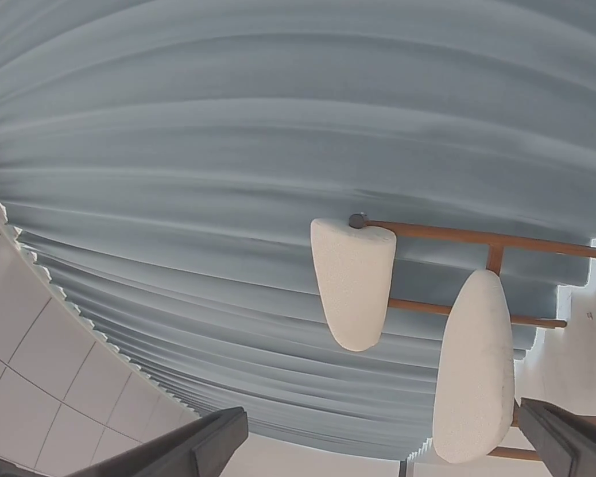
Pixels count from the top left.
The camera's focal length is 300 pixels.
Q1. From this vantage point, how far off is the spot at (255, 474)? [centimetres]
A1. 317.3 cm

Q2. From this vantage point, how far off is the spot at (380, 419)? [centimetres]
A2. 184.7 cm

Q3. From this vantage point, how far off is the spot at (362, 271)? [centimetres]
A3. 63.1 cm

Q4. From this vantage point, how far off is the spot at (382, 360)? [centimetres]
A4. 118.3 cm

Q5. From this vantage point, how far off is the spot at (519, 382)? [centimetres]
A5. 87.0 cm

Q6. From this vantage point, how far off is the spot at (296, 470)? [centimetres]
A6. 313.0 cm

